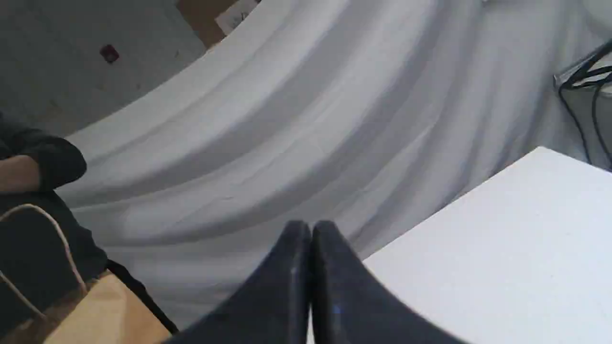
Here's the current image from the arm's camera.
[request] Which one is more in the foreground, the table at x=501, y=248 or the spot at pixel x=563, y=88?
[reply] the table at x=501, y=248
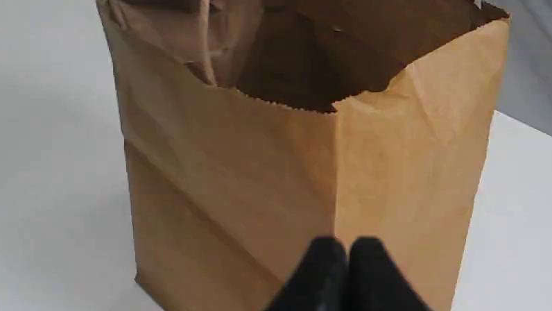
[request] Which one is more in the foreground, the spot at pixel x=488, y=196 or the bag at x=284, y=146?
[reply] the bag at x=284, y=146
